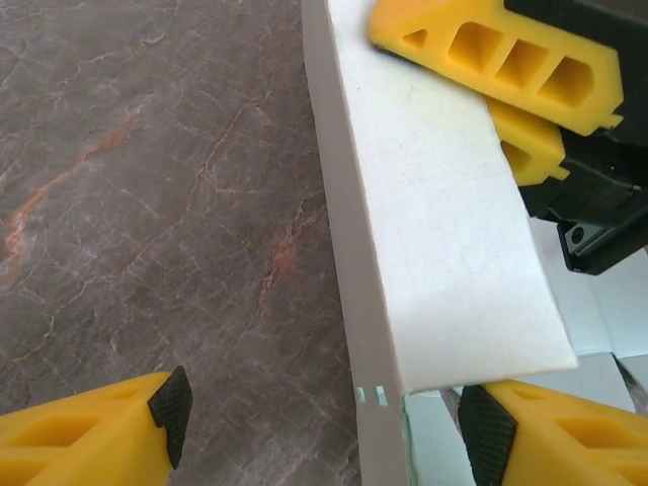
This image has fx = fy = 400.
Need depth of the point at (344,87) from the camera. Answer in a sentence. It's 0.102 m away.
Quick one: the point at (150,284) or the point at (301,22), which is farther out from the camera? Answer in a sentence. The point at (301,22) lies farther out.
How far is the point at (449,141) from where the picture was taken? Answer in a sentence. It's roughly 0.097 m from the lens.
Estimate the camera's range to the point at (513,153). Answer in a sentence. The depth is 0.115 m.
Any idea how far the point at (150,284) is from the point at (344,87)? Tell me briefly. Best guess: 0.119 m.
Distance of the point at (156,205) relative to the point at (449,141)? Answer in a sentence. It's about 0.138 m.
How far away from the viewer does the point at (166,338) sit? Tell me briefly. Somewhere near 0.164 m.
